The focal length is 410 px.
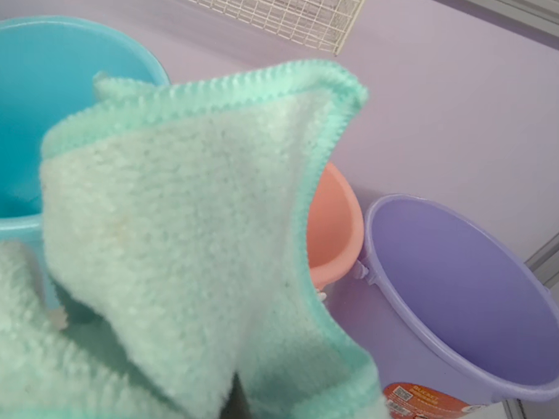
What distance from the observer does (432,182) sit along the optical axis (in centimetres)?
66.5

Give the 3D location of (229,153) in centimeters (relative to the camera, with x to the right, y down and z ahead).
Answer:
(-0.9, -0.9, 7.2)

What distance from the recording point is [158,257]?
65mm

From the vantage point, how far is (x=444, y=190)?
2.210 ft

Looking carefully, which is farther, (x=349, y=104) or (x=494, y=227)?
(x=494, y=227)

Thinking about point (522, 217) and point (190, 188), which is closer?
point (190, 188)

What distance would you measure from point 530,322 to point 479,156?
214 mm

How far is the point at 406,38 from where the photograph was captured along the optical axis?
537 millimetres

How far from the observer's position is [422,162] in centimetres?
64.6

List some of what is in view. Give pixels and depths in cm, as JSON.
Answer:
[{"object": "cloth", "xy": [172, 223], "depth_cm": 6.6}]

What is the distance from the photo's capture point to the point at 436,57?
55.0cm

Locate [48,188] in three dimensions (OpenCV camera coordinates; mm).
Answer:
(-40, -3, 66)

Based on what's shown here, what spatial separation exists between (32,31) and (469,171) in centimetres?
58.7

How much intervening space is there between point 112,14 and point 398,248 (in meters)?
0.49

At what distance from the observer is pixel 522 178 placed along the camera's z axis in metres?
0.65

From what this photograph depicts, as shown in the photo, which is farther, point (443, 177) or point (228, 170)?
point (443, 177)

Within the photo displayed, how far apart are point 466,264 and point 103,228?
0.56 meters

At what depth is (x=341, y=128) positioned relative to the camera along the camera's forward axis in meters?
0.10
